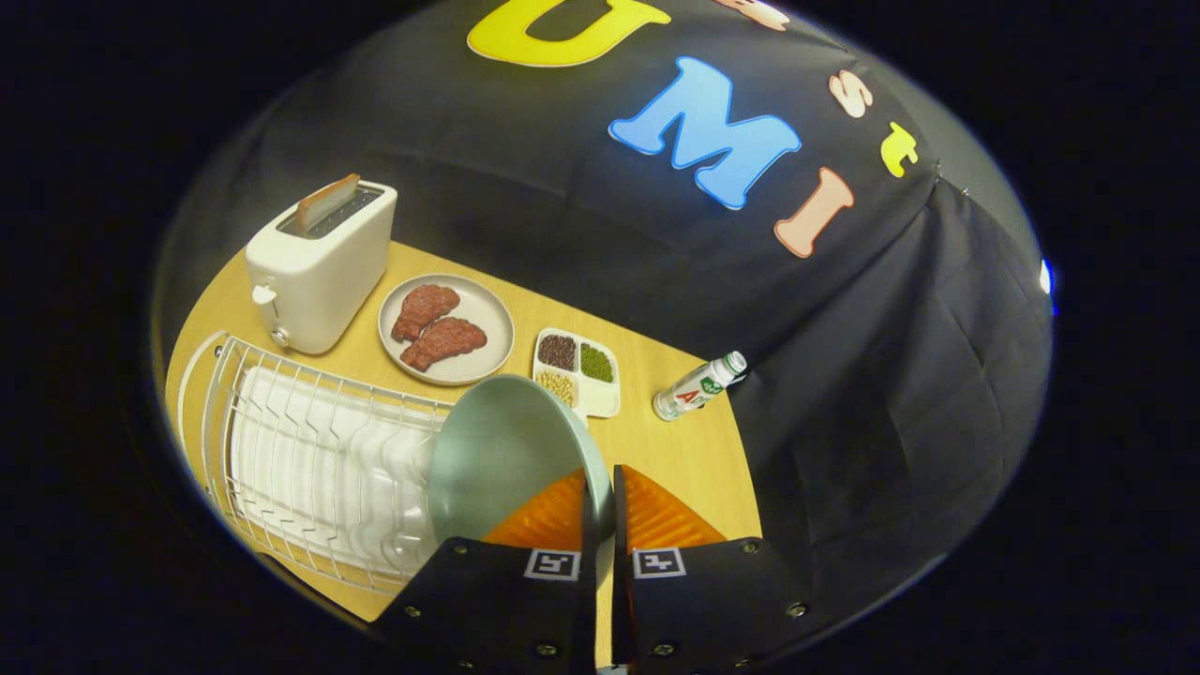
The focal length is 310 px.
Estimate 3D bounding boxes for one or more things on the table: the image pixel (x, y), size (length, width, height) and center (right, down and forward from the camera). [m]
white divided tray: [593, 397], [0.180, 0.105, 0.016], [-0.037, 0.070, 0.499] m

